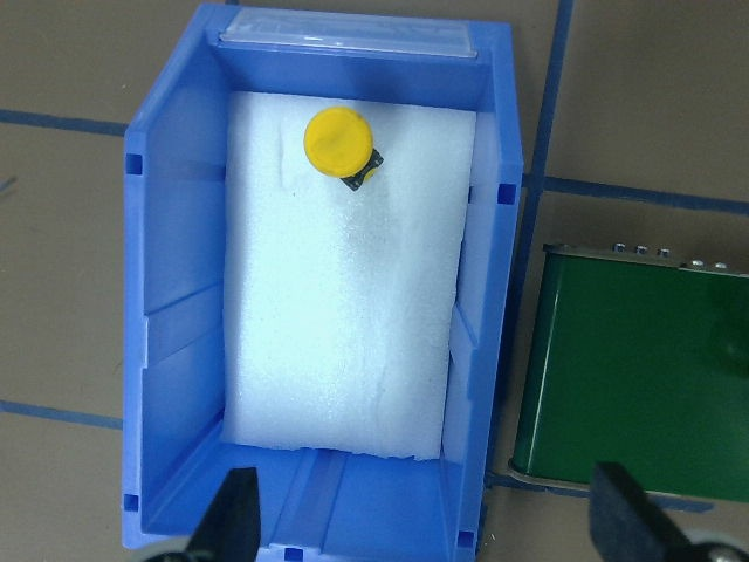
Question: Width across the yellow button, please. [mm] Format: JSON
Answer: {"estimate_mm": 38}

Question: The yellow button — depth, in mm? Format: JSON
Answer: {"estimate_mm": 297}

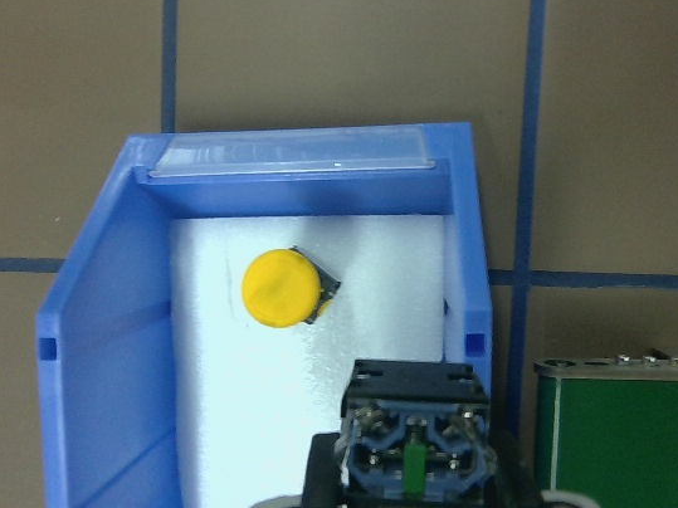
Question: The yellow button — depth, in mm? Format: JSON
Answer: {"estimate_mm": 279}

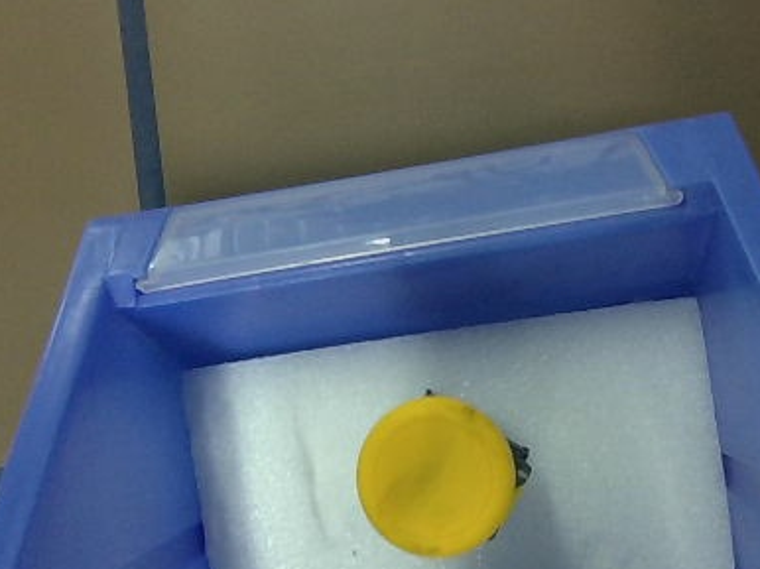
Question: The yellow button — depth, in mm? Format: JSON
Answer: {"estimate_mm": 217}

